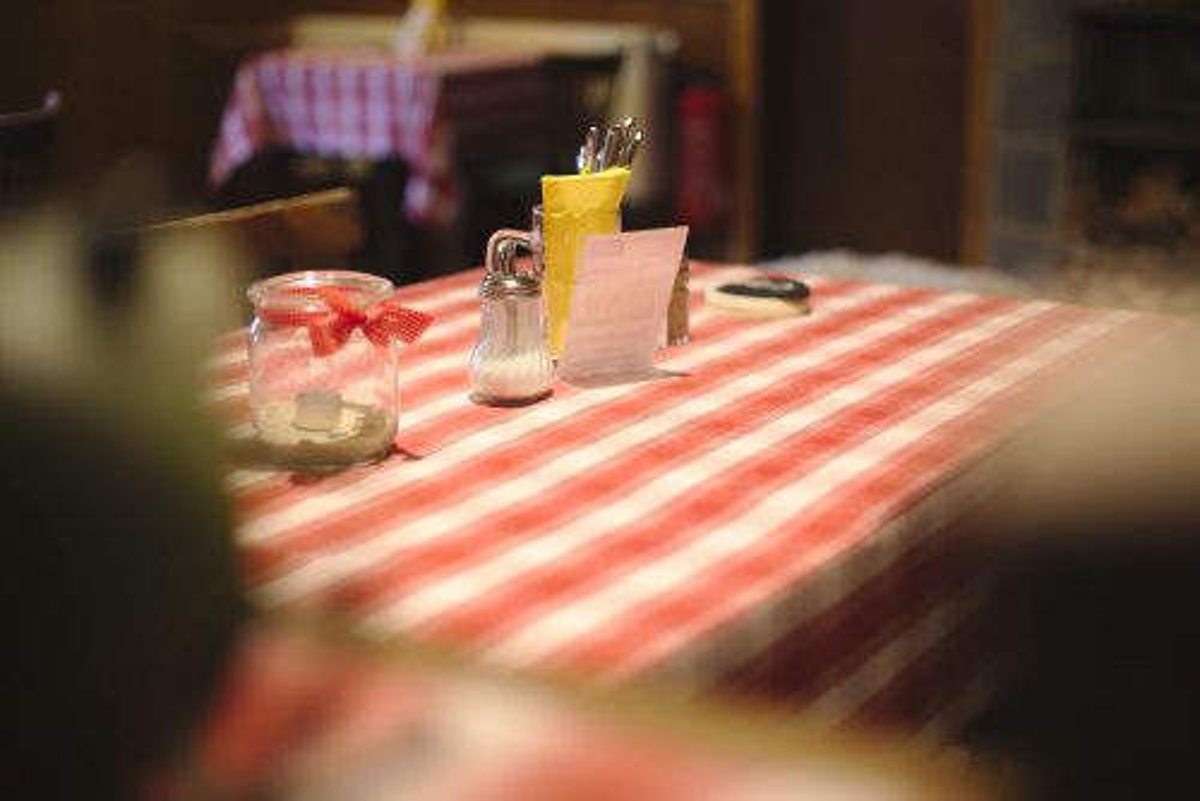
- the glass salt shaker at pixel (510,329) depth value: 181 centimetres
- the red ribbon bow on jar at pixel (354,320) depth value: 166 centimetres
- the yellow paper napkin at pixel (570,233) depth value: 192 centimetres
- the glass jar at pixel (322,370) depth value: 169 centimetres
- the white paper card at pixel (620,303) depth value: 189 centimetres
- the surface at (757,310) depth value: 212 centimetres
